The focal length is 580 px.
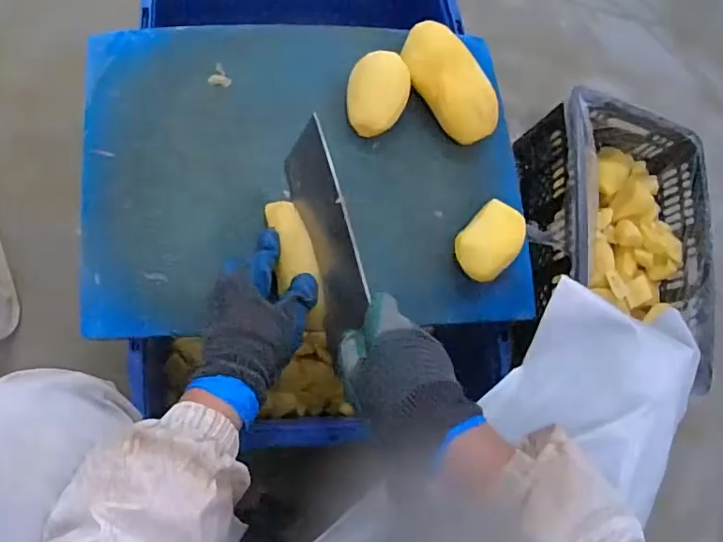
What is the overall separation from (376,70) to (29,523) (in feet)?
1.71

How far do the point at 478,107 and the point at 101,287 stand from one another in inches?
16.48

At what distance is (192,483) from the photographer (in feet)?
1.09

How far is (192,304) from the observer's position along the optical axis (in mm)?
523

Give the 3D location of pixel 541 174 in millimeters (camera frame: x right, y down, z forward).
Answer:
(289, -151, 875)

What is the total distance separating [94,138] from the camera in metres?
0.52

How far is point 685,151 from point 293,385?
0.73 meters

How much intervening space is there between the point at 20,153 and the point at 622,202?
3.266 ft

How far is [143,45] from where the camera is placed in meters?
0.55

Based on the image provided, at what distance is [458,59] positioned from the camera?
0.58m

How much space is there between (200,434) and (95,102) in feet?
1.20

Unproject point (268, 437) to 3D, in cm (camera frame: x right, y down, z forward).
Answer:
(-8.9, 16.4, 54.9)

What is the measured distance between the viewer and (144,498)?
0.31 metres

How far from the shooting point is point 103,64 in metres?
0.53

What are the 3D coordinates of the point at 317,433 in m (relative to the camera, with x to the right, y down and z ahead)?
(-0.041, 0.162, 0.560)

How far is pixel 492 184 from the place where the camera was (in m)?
0.61

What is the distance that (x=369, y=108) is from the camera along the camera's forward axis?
567 millimetres
